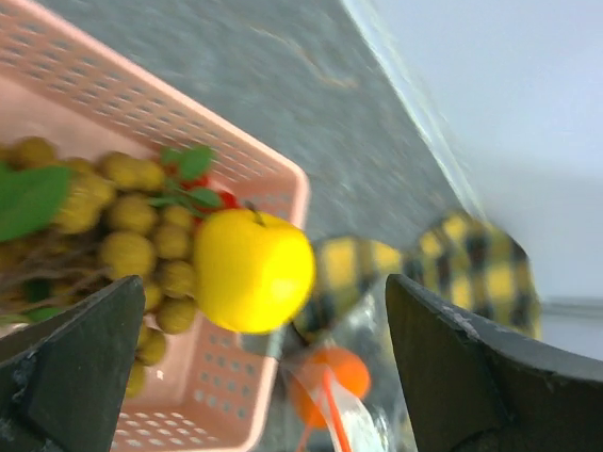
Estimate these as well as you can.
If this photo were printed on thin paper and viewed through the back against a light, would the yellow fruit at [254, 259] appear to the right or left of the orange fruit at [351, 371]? Right.
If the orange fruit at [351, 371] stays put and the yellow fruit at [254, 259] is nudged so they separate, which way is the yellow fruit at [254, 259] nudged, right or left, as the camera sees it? Left.
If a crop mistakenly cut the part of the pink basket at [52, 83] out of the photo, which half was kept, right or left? Right.
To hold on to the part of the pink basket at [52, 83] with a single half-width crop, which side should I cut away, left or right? Right.
